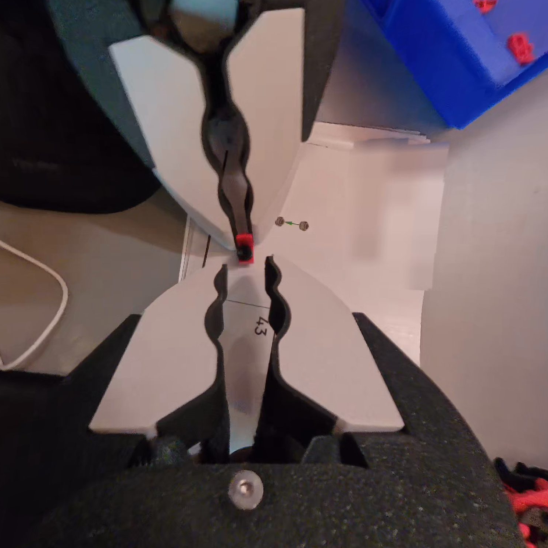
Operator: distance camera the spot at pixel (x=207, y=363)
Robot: 3.0 inches
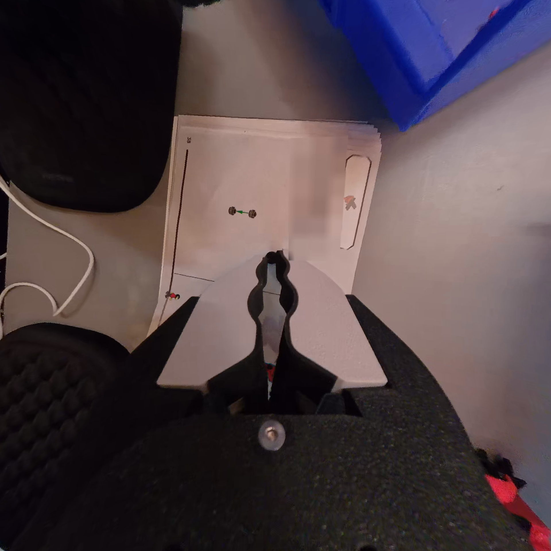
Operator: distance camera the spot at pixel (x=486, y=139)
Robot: 5.0 inches
